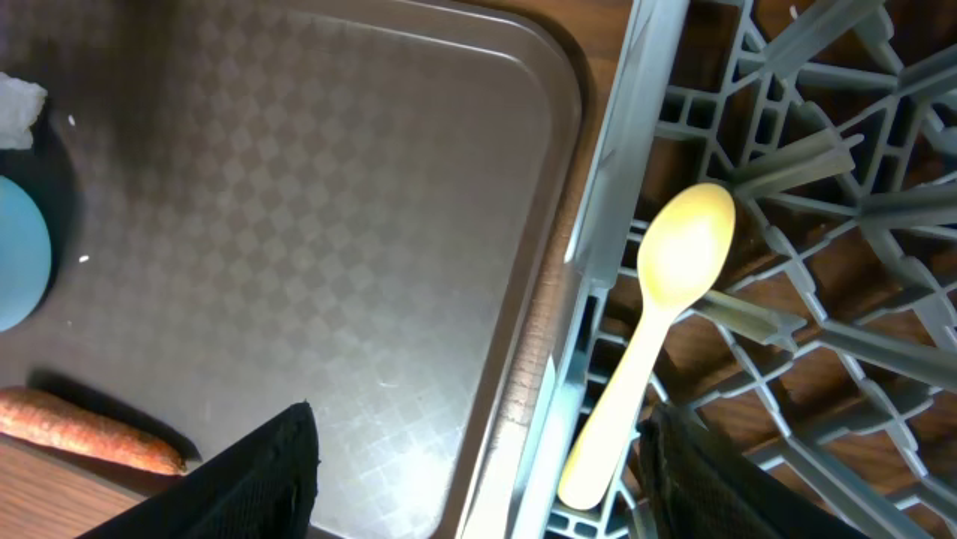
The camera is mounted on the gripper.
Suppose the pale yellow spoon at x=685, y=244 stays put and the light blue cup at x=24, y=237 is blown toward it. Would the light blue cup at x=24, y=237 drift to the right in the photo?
yes
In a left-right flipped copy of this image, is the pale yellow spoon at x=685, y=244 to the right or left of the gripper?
left
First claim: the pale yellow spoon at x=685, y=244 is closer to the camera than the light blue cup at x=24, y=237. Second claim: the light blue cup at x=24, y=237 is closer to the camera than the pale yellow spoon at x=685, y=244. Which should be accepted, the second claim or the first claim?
the first claim
